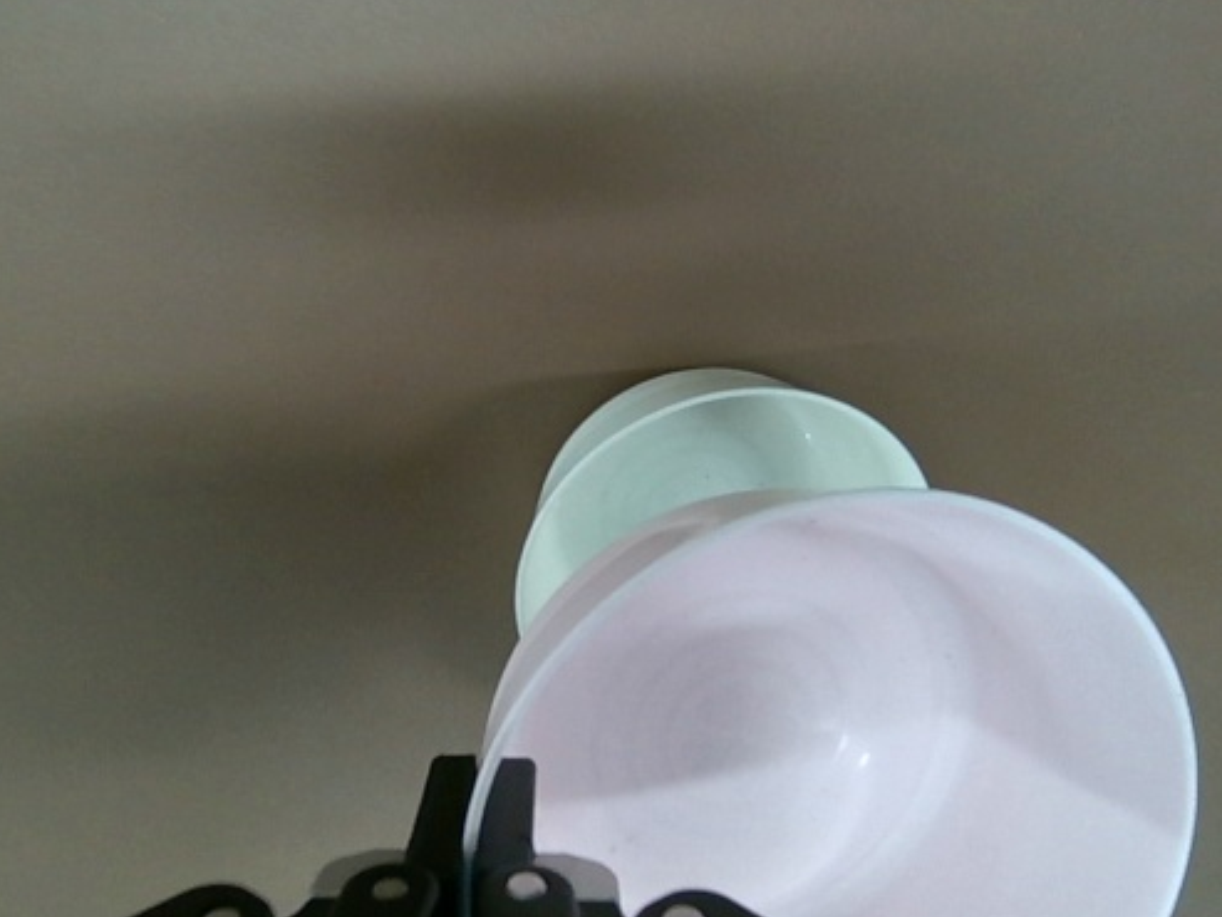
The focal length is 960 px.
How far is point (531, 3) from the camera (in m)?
0.238
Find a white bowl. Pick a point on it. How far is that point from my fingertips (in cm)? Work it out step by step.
Where the fingertips would meet: pixel (480, 815), depth ≈ 16.4 cm
White bowl: pixel (883, 715), depth ≈ 19.2 cm
Forward = object depth - fingertip depth = 19.2 - 16.4 = 2.8 cm
Right of the fingertips ≈ 7.9 cm
Down from the fingertips ≈ -1.0 cm
Distance = √(forward² + right² + down²) = √(2.8² + 7.9² + (-1.0)²) = 8.4 cm
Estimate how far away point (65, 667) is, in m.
0.308
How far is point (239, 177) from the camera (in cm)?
24.9
